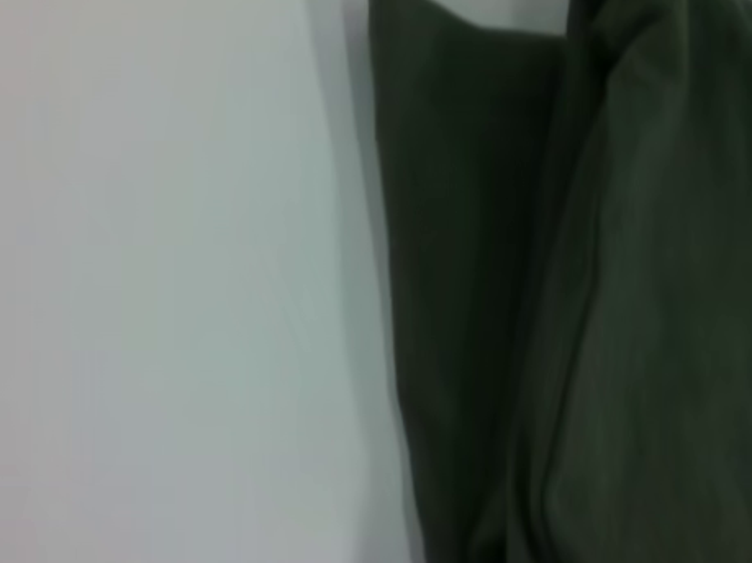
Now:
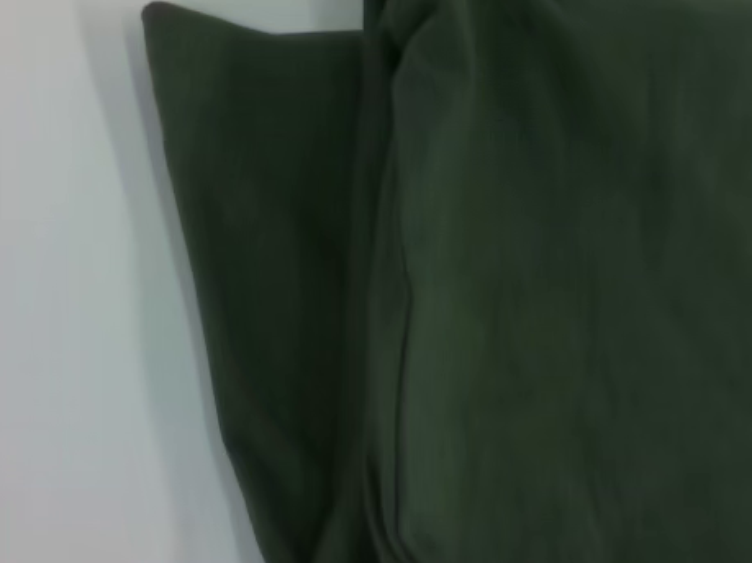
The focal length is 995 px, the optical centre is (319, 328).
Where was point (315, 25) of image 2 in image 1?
[514, 24]
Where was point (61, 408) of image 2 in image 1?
[259, 341]
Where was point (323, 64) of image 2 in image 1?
[523, 60]
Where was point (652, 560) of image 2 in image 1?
out of view
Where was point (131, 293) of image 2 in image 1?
[329, 246]
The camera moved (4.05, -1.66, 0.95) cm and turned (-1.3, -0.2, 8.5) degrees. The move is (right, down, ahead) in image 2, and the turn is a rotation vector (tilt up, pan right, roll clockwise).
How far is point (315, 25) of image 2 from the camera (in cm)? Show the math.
In image 1: (514, 24)
Lens distortion: small
With the camera's turn undone = (514, 24) rotated by (1.3, 0.2, -8.5) degrees = (470, -27)
Shift in x = 470 - 315 = 155 px
Pixels from centre = 470 - 319 = 151 px
Depth = (focal length · move right - pixels from centre · move ahead) / shift = (995 · 4.05 - 151 · 0.95) / 155 = (4029.75 - 143.45) / 155 = 3886.3 / 155 = 25.1 cm
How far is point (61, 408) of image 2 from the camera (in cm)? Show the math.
In image 1: (259, 341)
Lens distortion: small
With the camera's turn undone = (259, 341) rotated by (1.3, 0.2, -8.5) degrees = (263, 327)
Shift in x = 263 - 61 = 202 px
Pixels from centre = 263 - 319 = -56 px
Depth = (focal length · move right - pixels from centre · move ahead) / shift = (995 · 4.05 - (-56) · 0.95) / 202 = (4029.75 - (-53.2)) / 202 = 4082.95 / 202 = 20.2 cm
